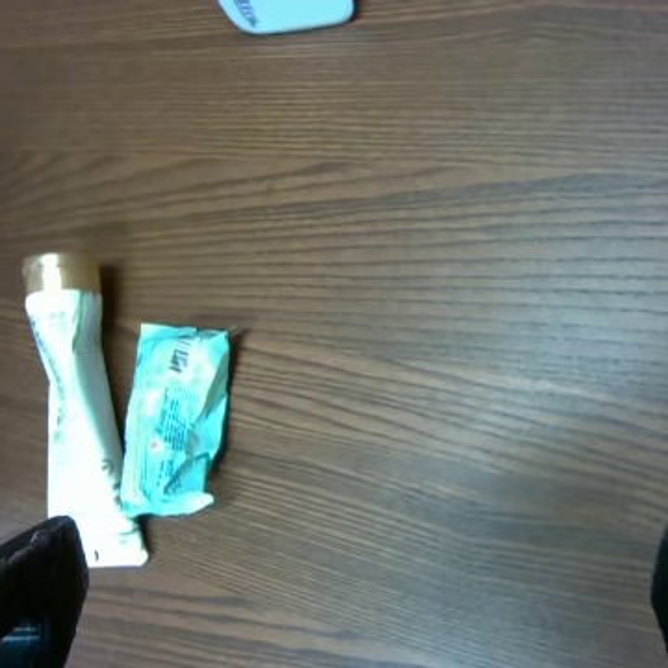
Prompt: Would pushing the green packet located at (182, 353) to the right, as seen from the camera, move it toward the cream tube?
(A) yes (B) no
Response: B

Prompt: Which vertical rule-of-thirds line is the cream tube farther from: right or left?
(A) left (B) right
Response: B

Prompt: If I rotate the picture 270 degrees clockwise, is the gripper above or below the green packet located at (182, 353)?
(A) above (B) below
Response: A

